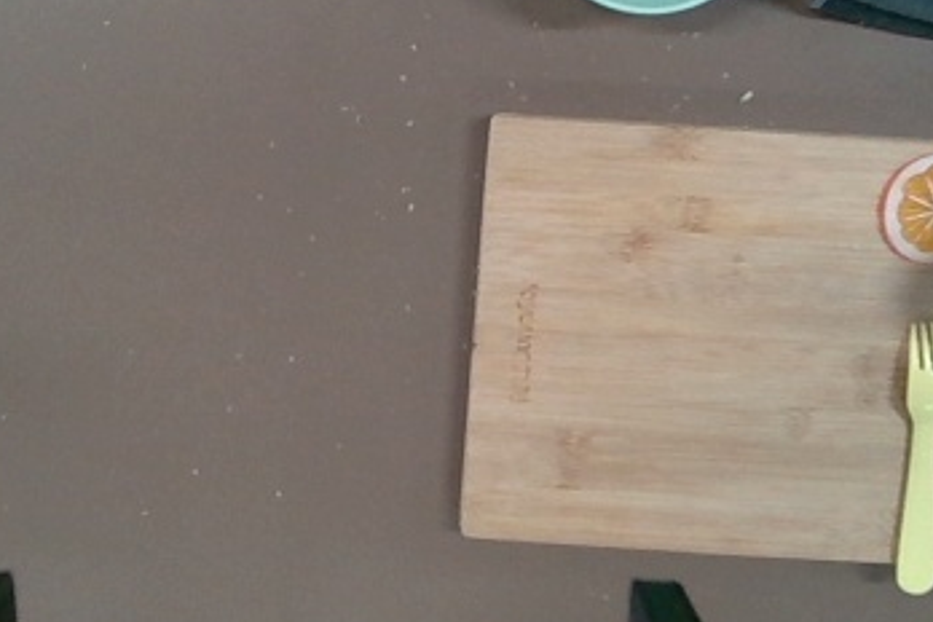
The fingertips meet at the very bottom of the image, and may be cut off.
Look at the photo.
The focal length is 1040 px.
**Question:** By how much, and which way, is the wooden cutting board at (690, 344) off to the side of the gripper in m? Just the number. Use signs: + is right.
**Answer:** 0.169

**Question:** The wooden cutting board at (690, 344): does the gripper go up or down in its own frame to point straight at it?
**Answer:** down

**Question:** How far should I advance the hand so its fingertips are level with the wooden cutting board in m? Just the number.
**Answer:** 0.387

